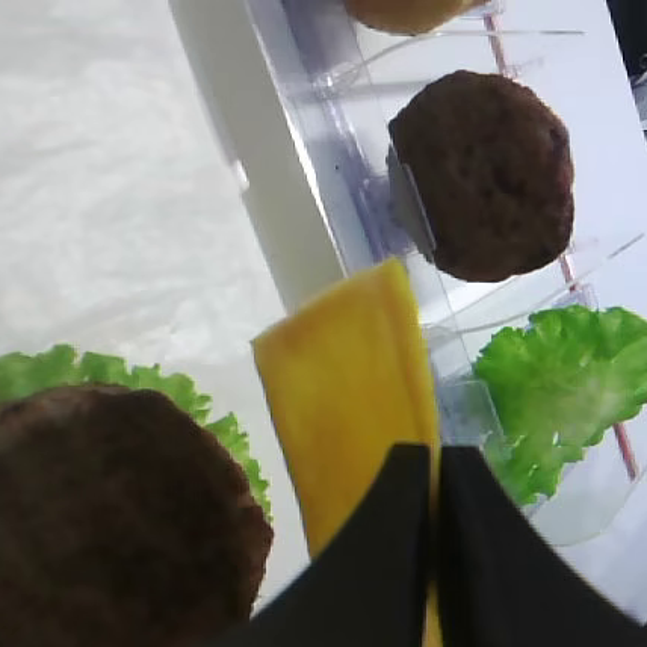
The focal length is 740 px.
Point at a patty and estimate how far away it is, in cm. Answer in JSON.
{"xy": [486, 151], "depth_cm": 30.2}
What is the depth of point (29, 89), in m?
0.222
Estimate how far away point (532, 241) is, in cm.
30.3
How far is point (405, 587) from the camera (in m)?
0.076
